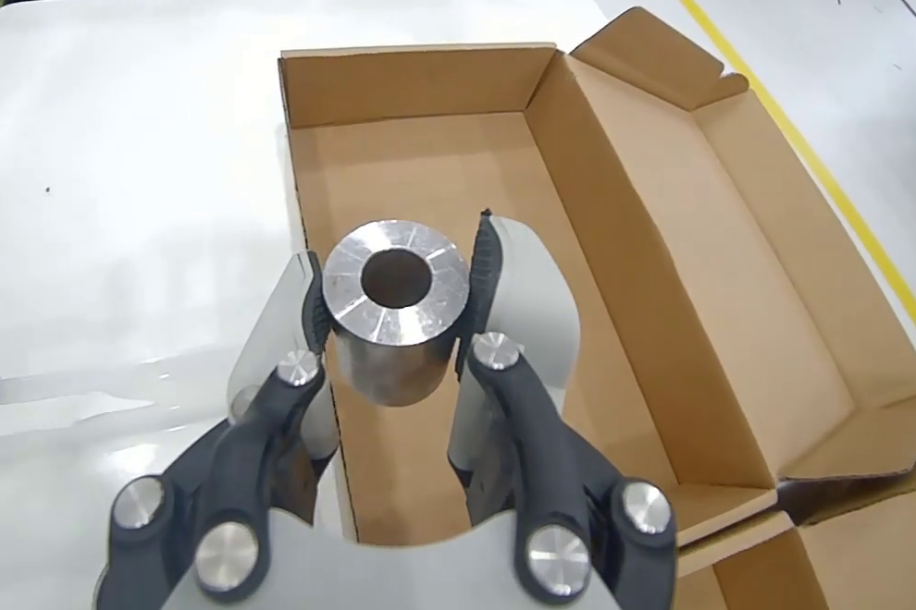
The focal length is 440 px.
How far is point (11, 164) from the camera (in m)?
0.297
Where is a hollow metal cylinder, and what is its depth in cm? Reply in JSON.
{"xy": [409, 351], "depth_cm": 10.7}
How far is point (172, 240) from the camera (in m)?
0.290
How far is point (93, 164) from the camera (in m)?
0.306
